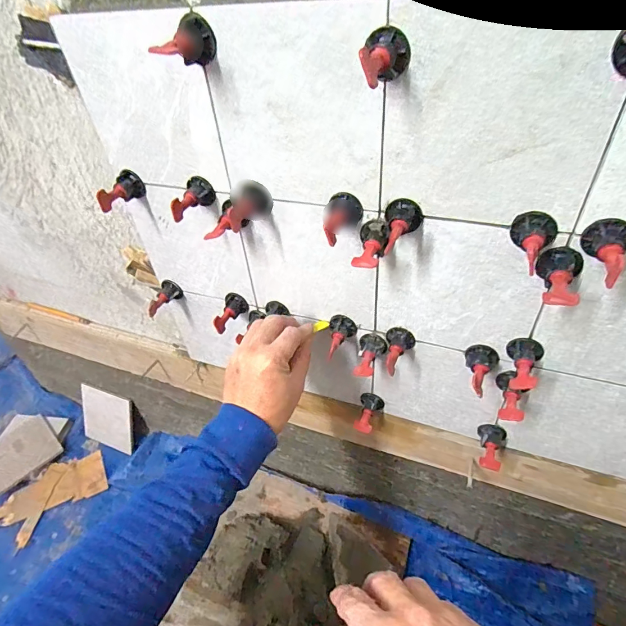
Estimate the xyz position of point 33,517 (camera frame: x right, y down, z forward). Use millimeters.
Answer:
(-603, 442, 865)

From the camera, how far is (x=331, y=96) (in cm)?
30.7

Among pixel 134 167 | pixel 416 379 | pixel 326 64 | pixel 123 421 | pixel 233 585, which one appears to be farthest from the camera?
pixel 123 421

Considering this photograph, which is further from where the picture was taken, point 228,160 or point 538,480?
point 538,480

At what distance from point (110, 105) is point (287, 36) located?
203 mm

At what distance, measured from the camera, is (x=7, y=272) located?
2.529ft

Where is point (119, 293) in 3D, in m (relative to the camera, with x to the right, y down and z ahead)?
(-0.314, -0.032, 0.650)

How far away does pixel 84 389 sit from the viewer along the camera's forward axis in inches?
38.23

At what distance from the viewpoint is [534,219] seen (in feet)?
1.00

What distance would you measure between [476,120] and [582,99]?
0.06m

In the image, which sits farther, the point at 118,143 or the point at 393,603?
the point at 118,143

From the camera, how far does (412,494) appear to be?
0.72m

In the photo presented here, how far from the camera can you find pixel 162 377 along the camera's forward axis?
28.36 inches

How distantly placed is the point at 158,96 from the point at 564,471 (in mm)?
610

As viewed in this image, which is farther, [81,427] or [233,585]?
[81,427]

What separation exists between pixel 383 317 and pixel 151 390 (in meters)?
0.63

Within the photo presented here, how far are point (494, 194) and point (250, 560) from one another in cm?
71.1

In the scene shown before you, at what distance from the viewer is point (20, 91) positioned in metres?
0.45

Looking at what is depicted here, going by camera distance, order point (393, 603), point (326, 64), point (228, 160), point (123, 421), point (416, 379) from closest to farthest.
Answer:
point (393, 603), point (326, 64), point (228, 160), point (416, 379), point (123, 421)

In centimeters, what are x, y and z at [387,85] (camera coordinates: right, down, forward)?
(5.3, -16.3, 28.6)

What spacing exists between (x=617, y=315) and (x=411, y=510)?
0.57 metres

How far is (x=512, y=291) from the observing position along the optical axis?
355 mm

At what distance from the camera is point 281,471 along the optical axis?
2.821ft
